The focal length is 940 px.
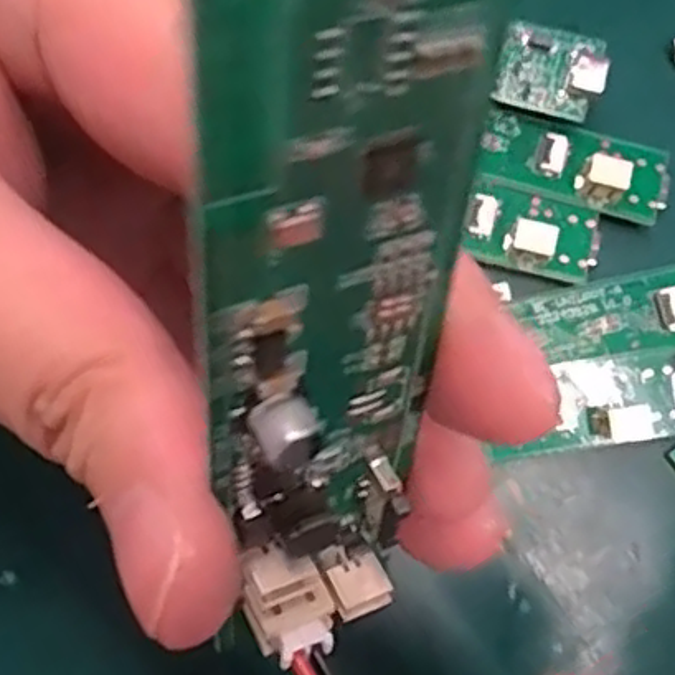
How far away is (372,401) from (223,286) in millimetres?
25

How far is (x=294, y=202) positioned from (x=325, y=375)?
0.021m

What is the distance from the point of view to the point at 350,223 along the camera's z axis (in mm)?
67

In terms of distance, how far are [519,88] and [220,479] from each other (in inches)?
5.51

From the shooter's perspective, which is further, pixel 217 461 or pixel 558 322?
pixel 558 322

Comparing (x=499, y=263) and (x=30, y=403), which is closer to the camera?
(x=30, y=403)

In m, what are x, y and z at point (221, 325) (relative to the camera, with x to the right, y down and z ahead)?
(-0.008, -0.001, 0.069)

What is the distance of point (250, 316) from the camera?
0.227 ft

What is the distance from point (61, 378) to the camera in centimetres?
8.9

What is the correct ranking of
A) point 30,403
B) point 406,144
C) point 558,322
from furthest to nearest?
1. point 558,322
2. point 30,403
3. point 406,144

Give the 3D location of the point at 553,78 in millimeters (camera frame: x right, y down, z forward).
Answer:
(44, -53, 196)

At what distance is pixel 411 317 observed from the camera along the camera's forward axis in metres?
0.079

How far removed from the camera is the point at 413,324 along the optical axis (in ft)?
0.262

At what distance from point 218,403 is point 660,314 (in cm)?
13.9

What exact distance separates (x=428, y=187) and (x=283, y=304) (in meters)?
0.014

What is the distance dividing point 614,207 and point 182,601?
144 millimetres

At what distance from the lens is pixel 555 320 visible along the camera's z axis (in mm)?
193

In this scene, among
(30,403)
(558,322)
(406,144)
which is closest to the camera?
(406,144)

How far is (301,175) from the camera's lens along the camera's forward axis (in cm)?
6.1

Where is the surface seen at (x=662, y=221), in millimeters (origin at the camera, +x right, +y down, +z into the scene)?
(68, -24, 201)

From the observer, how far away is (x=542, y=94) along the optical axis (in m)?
0.197

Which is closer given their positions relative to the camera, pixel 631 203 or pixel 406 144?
pixel 406 144

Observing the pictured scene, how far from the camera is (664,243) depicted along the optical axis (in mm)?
200
